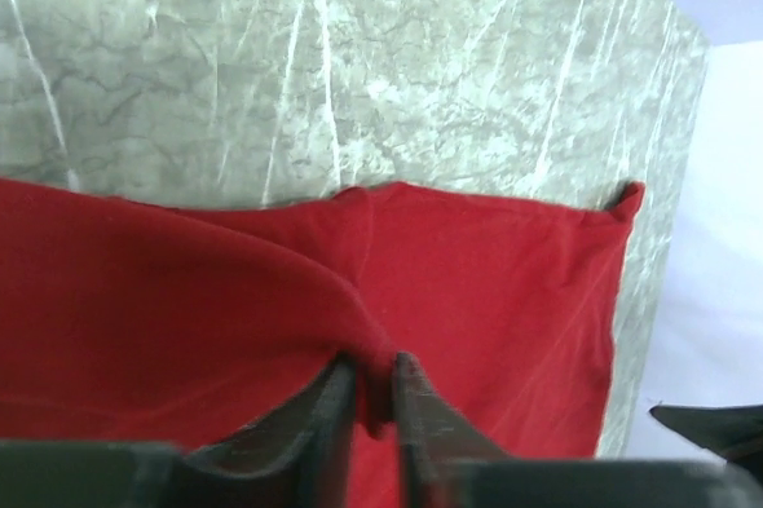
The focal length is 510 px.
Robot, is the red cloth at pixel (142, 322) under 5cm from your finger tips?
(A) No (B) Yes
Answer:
A
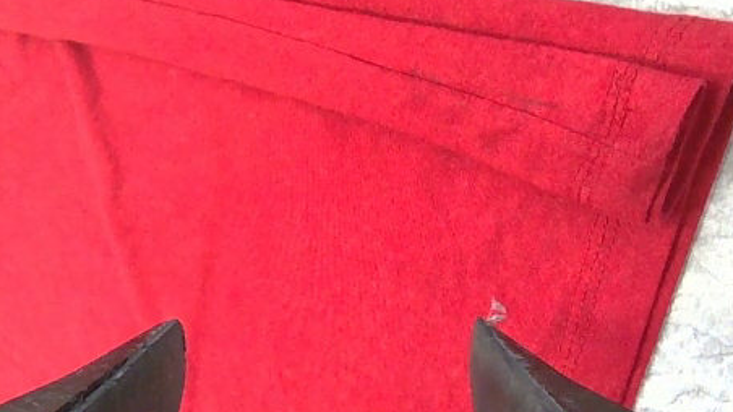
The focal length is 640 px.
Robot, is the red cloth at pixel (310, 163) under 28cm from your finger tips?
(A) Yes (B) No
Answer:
A
